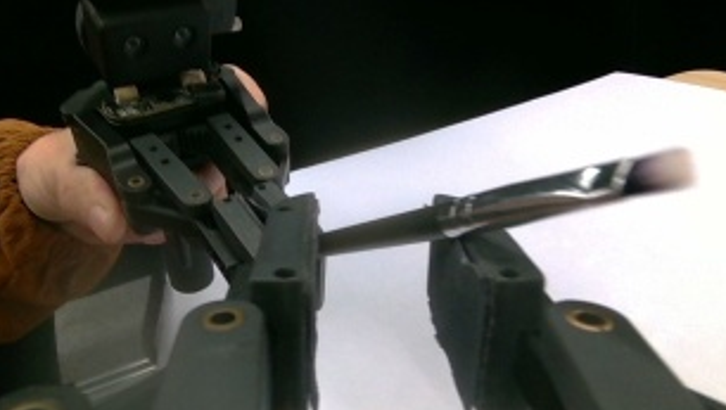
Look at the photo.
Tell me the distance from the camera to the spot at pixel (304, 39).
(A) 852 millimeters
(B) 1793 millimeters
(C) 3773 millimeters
(A) 852 millimeters

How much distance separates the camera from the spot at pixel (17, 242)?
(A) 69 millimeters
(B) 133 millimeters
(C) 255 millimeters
(C) 255 millimeters

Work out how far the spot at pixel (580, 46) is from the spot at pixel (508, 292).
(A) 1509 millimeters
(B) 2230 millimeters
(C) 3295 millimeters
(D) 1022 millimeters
(D) 1022 millimeters

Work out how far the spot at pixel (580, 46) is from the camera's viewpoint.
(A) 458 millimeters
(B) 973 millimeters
(B) 973 millimeters

